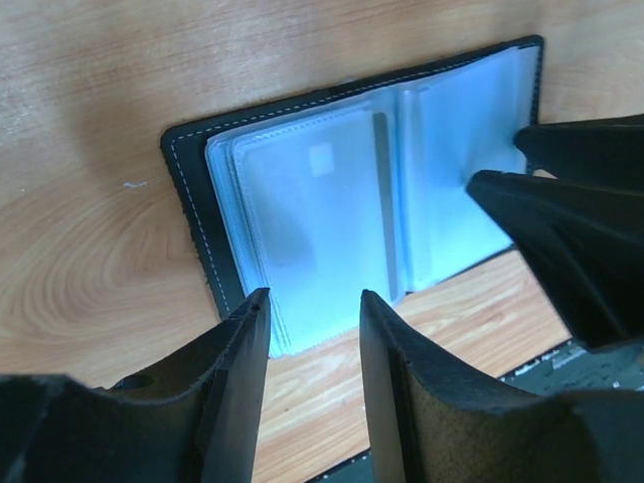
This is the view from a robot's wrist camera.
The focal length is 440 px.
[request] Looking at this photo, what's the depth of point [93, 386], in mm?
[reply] The estimated depth of point [93, 386] from the camera is 164 millimetres.
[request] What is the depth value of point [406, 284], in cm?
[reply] The camera sees point [406, 284] at a depth of 19.4 centimetres.
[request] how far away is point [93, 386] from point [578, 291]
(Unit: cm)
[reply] Taking depth into account, point [578, 291] and point [93, 386] are 18.8 centimetres apart.
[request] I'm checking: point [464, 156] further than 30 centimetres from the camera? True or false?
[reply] False
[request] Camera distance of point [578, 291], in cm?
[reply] Relative to the camera, point [578, 291] sits at a depth of 16.3 centimetres.
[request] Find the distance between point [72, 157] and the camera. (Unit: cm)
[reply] The camera sees point [72, 157] at a depth of 12.8 centimetres.
